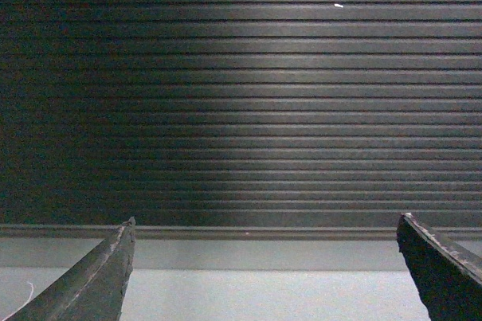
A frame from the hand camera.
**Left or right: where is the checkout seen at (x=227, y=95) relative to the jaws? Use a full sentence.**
The checkout seen at (x=227, y=95) is positioned to the gripper's left.

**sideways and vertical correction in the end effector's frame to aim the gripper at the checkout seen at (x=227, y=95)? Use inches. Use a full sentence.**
Aligning the claw with the checkout seen at (x=227, y=95) in the gripper's own frame takes 0.9 in to the left and 3.6 in down.

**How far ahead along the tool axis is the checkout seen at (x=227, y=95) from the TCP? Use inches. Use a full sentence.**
The remaining forward travel before the fingers are even with the checkout seen at (x=227, y=95) is 15.2 in.

